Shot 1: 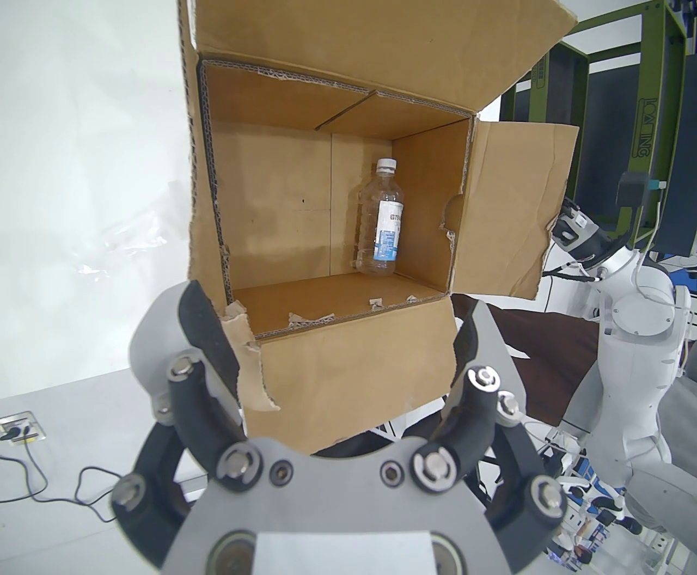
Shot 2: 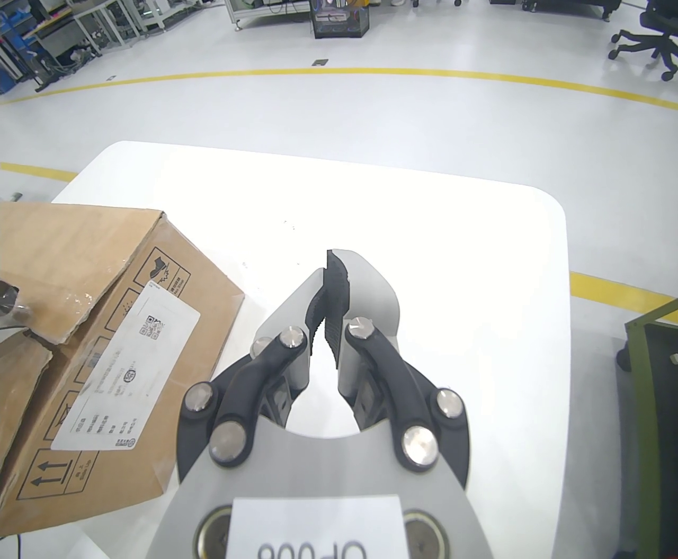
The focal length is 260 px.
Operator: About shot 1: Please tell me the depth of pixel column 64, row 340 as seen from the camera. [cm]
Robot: 30.0 centimeters.
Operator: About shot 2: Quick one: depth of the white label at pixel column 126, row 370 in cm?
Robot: 19.1 centimeters.
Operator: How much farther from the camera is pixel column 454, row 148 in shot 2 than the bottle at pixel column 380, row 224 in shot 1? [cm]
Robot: 87.5 centimeters.
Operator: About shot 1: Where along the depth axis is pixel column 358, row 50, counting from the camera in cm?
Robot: 19.3 centimeters.
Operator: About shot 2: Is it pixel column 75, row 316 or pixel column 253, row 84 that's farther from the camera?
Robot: Pixel column 253, row 84.
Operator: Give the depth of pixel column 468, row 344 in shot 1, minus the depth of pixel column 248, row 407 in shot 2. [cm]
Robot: 4.2 centimeters.
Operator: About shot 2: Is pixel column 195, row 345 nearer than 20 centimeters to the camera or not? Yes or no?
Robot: No.
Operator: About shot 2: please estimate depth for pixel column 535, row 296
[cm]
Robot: 27.8 centimeters.
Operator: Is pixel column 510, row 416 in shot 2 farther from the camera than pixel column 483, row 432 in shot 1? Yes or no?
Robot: Yes.
